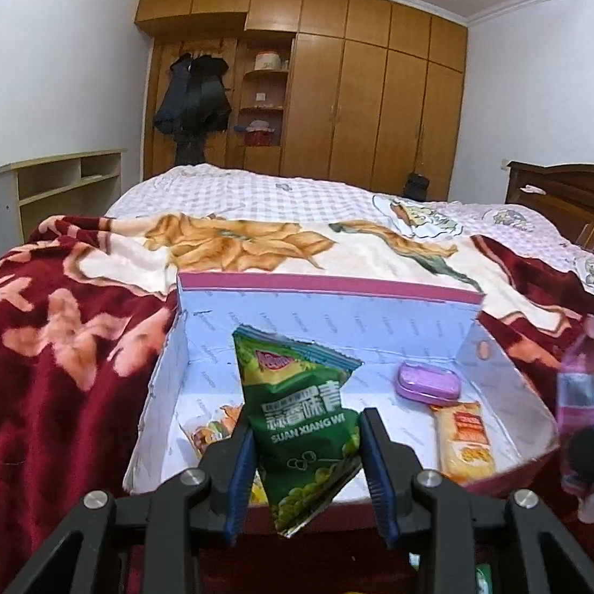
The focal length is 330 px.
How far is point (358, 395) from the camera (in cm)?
27.3
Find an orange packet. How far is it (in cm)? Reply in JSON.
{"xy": [466, 436], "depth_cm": 21.1}
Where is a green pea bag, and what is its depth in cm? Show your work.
Position in the image: (302, 420)
Edges: (253, 432), (359, 416)
Size in pixels = √((359 - 253)² + (432 - 416)²) = 107 px
Real size ≈ 3.5 cm
Distance = focal length · real size / size in pixels = 330 · 3.5 / 107 = 10.8 cm
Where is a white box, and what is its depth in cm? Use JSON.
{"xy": [321, 313], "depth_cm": 27.6}
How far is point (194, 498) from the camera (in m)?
0.070
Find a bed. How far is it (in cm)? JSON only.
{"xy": [25, 366], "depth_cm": 22.4}
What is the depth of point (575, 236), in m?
1.267
